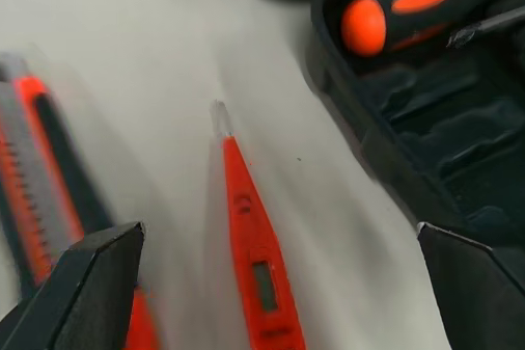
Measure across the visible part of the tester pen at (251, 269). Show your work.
Actual span: about 1.7 cm
Endpoints: (235, 274), (283, 262)
Span in the image = sqrt((283 - 235)^2 + (274 - 262)^2) = 49 px
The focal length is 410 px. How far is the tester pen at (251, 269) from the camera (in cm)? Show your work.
Distance = focal length * actual span / span in the image = 410 * 1.7 / 49 = 14.2 cm
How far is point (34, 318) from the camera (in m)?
0.06
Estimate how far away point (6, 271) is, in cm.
14.3
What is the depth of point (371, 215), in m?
0.15
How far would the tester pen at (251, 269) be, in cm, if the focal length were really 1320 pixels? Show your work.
Distance = focal length * actual span / span in the image = 1320 * 1.7 / 49 = 45.8 cm
